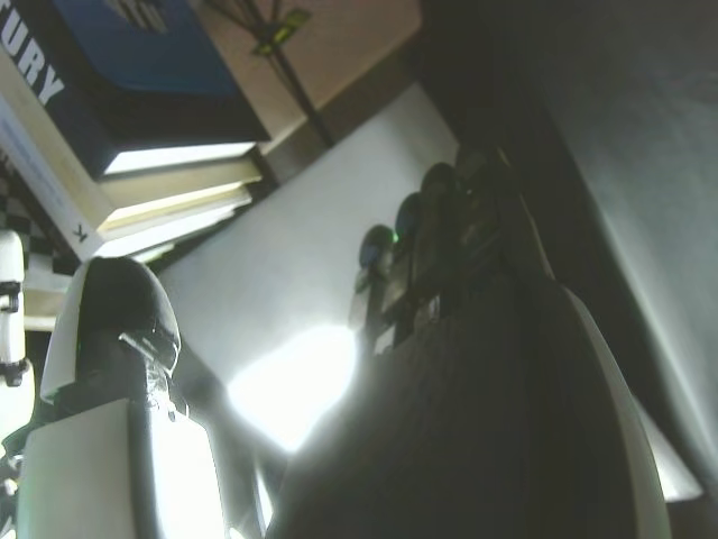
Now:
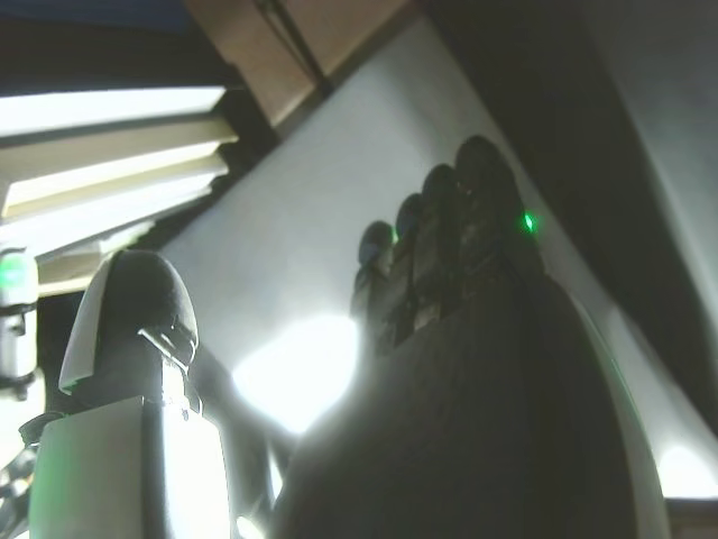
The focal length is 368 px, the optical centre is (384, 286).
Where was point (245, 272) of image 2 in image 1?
[250, 287]
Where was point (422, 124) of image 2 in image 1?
[413, 161]
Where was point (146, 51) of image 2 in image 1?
[205, 99]
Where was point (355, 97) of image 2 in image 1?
[359, 138]
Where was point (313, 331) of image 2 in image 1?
[311, 342]
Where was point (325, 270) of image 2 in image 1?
[326, 284]
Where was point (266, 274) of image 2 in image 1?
[270, 289]
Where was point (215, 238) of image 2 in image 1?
[224, 256]
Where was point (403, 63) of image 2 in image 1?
[398, 113]
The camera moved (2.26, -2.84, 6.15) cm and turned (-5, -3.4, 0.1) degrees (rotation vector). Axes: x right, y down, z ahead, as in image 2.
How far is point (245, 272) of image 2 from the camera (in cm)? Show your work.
Match in image 1: (250, 287)
Lens distortion: small
Without the rotation = (250, 287) rotated by (5, 3.4, -0.1) degrees = (274, 255)
Shift in x = 274 - 245 = 29 px
Pixels from centre = 274 - 384 = -110 px
Depth = (focal length · move right - pixels from centre · move ahead) / shift = (368 · 2.26 - (-110) · 6.15) / 29 = (831.68 - (-676.5)) / 29 = 1508.18 / 29 = 52.0 cm
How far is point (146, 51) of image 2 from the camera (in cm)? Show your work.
Match in image 1: (205, 99)
Lens distortion: small
Without the rotation = (205, 99) rotated by (5, 3.4, -0.1) degrees = (223, 63)
Shift in x = 223 - 146 = 77 px
Pixels from centre = 223 - 384 = -161 px
Depth = (focal length · move right - pixels from centre · move ahead) / shift = (368 · 2.26 - (-161) · 6.15) / 77 = (831.68 - (-990.15)) / 77 = 1821.83 / 77 = 23.7 cm
